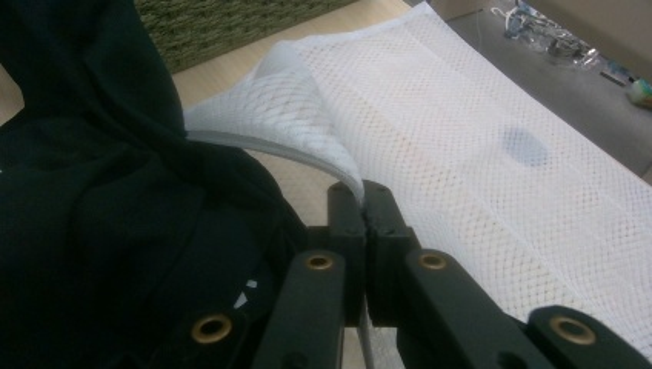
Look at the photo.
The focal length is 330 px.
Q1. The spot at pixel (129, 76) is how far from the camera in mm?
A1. about 169 mm

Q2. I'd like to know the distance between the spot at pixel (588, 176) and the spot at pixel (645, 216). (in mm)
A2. about 56 mm

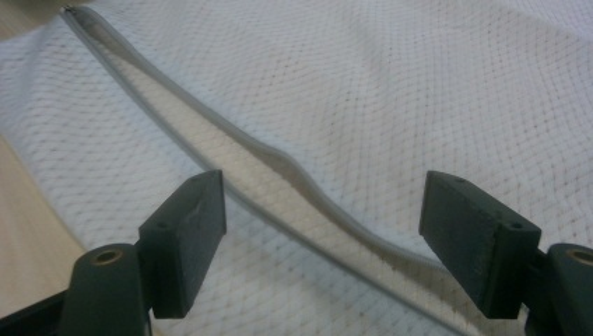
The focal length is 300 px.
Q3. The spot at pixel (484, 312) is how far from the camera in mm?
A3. about 73 mm

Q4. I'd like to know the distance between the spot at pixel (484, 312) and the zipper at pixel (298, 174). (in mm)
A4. about 102 mm

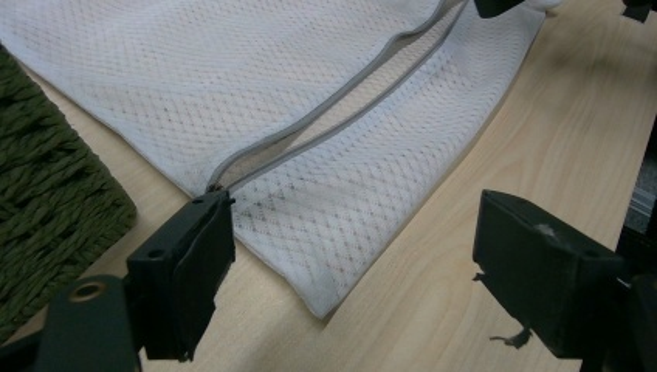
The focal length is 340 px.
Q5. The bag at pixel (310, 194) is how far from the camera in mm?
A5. about 179 mm

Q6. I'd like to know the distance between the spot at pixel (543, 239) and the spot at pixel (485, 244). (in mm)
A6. about 21 mm

